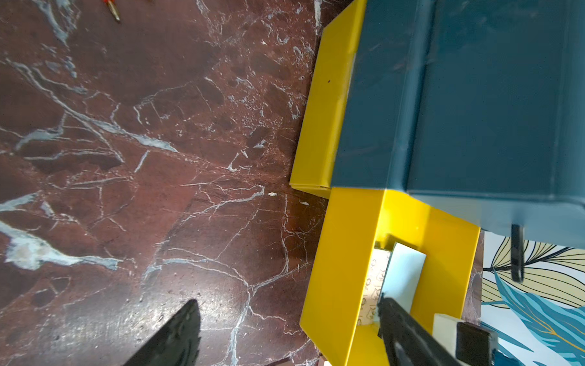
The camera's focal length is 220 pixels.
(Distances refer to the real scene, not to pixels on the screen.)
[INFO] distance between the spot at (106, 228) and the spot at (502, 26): 12.0 inches
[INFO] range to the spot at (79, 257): 6.7 inches
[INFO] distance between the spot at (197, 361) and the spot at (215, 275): 3.2 inches
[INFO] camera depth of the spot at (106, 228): 7.1 inches
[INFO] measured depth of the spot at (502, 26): 4.8 inches
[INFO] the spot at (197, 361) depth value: 8.6 inches
